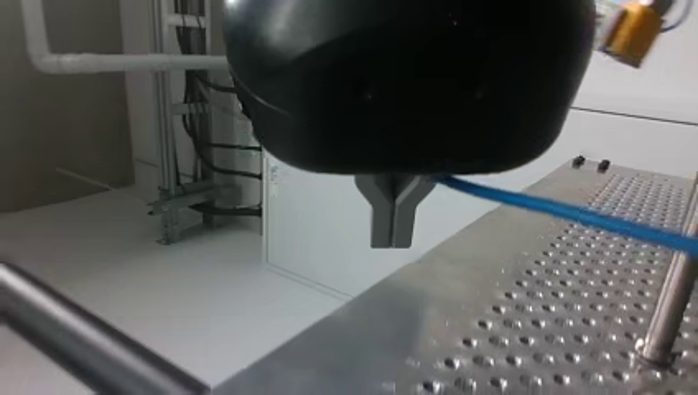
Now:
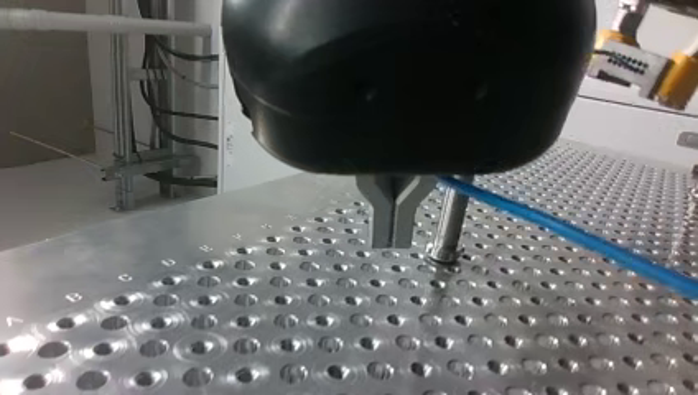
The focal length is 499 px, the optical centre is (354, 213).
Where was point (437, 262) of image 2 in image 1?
[650, 363]
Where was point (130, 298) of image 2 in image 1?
out of view
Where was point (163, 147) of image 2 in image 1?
[205, 178]
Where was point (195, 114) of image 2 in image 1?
[235, 145]
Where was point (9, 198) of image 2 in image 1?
[57, 235]
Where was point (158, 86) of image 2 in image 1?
[200, 119]
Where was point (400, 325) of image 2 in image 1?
out of view
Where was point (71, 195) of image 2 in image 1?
[117, 229]
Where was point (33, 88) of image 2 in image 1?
[76, 125]
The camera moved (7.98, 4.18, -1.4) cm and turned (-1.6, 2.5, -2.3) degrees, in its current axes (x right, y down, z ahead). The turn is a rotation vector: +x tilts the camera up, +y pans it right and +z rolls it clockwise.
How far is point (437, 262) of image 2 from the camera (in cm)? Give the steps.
Match in image 1: (650, 363)
Lens distortion: small
Corrected for the turn = (650, 363) rotated by (1.6, -2.5, 2.3) degrees = (613, 355)
Parallax in x = 613 - 437 = 176 px
Pixels from centre = 613 - 354 = 259 px
Depth = (focal length * move right - pixels from centre * move ahead) / parallax = (499 * 7.98 - 259 * (-1.4)) / 176 = (3982.02 - (-362.6)) / 176 = 4344.62 / 176 = 24.7 cm
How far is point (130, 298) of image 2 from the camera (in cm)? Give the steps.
Match in image 1: out of view, so can't triangulate
Depth by eye ≈ 18.3 cm
